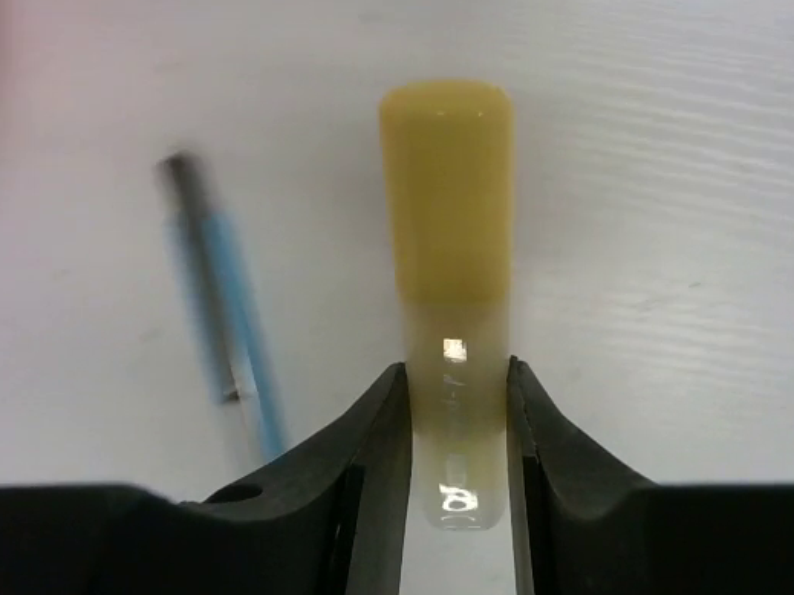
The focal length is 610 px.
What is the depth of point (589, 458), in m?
0.087
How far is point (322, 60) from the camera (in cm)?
16.5
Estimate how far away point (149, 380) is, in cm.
21.4
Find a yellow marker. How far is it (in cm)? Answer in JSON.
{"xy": [447, 129], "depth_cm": 10.3}
